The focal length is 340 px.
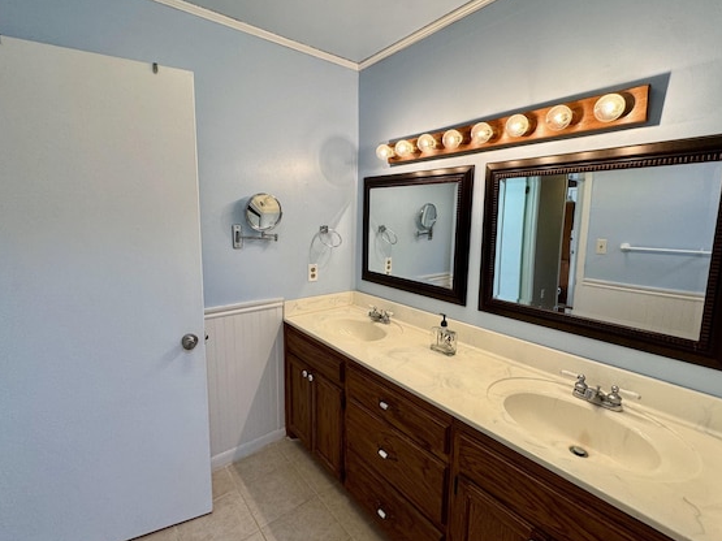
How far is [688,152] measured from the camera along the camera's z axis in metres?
1.08

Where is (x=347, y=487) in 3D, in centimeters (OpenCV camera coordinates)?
(-6, 113, 180)

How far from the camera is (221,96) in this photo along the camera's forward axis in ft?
6.25

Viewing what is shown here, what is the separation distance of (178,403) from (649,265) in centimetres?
207

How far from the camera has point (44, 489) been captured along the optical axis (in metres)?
1.45

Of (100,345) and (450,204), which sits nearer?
(100,345)

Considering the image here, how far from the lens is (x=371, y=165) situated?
2350mm

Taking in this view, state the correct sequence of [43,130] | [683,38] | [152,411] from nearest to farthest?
[683,38] < [43,130] < [152,411]

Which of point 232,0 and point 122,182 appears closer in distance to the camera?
point 122,182

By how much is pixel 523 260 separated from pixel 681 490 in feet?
3.13

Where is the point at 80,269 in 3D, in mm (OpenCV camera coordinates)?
(-1125, -4, 1404)

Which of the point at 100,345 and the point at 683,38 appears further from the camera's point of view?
the point at 100,345

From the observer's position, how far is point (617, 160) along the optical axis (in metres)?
1.23

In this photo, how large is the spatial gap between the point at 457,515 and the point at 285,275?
1.57 meters

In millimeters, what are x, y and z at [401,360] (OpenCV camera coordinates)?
(193, 420, 1589)

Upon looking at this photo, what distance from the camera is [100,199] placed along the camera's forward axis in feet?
4.61

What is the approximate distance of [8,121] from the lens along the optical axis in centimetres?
125

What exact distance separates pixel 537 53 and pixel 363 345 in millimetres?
1555

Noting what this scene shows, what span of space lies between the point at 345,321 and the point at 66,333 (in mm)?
1360

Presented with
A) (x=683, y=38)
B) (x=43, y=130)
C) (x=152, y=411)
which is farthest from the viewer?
(x=152, y=411)

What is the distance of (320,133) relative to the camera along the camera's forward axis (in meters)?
2.26

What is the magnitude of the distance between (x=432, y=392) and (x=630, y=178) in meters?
1.09

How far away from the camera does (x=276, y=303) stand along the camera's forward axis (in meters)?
2.23
